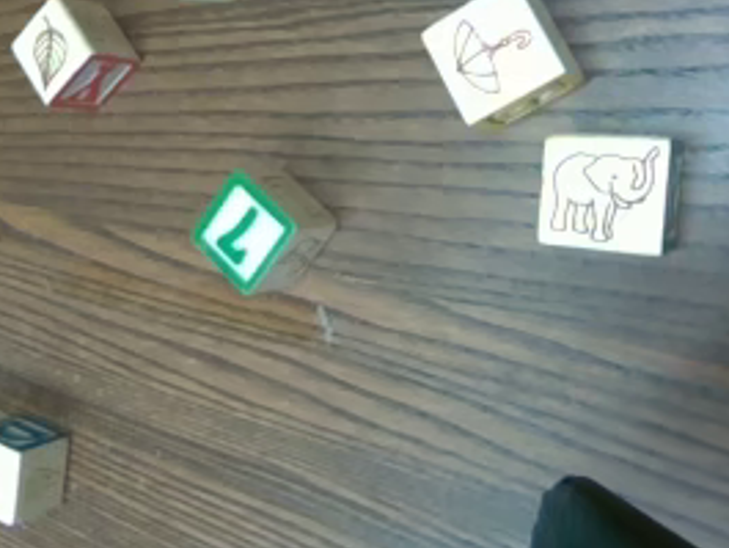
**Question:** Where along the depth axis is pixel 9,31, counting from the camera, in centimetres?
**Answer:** Roughly 35.6 centimeters.

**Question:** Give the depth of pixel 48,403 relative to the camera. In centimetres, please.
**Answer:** Roughly 36.4 centimeters.

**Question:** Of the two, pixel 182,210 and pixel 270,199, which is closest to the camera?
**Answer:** Pixel 270,199.

